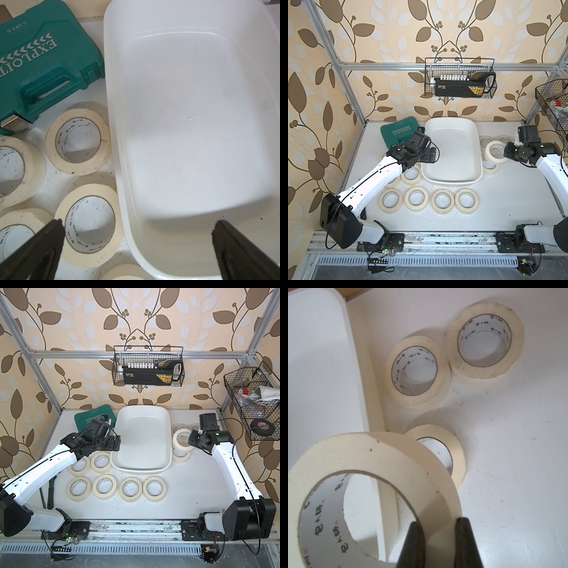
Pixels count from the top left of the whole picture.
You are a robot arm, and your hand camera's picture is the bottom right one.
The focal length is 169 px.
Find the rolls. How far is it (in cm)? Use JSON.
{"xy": [415, 343], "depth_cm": 28.3}
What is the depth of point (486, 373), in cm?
25.4
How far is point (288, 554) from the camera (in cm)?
10.2
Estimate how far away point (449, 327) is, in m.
0.312
